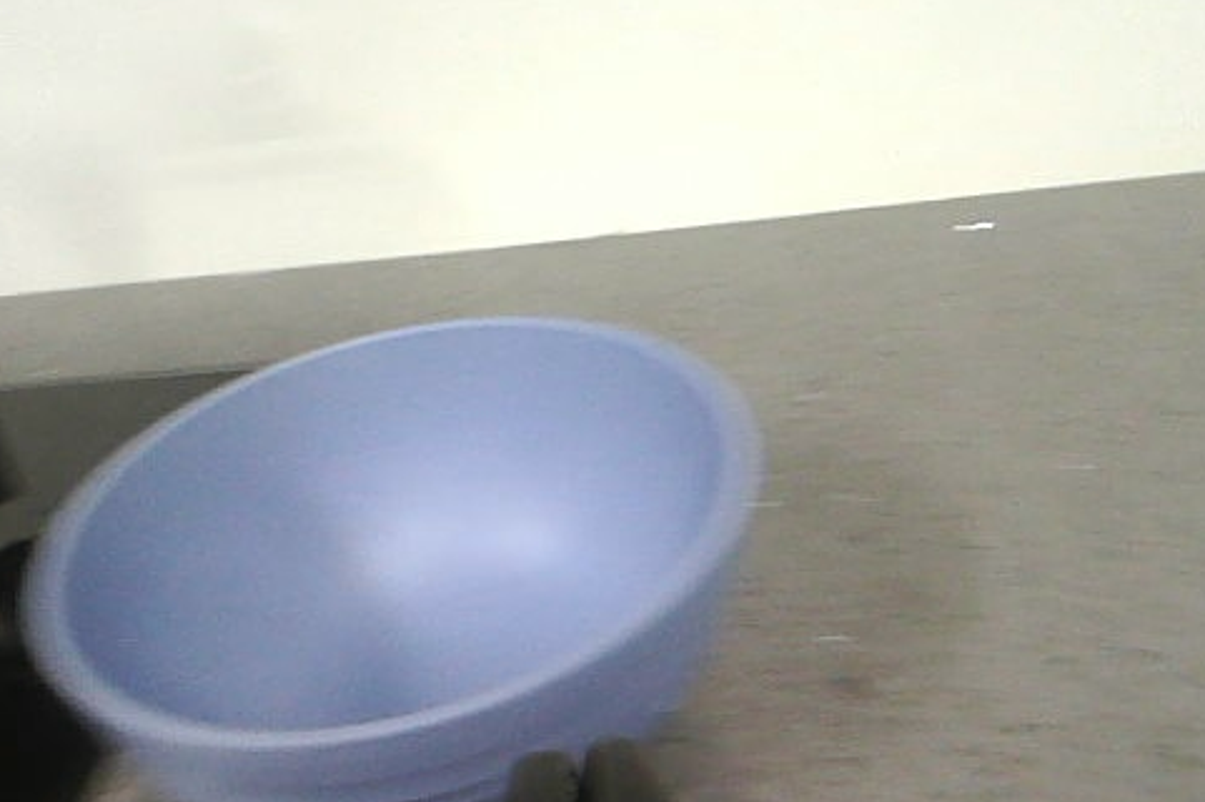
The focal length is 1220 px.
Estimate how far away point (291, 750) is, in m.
0.200
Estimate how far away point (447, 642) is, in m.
0.308
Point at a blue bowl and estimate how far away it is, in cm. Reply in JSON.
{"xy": [414, 557], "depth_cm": 31.7}
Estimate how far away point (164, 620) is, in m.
0.286
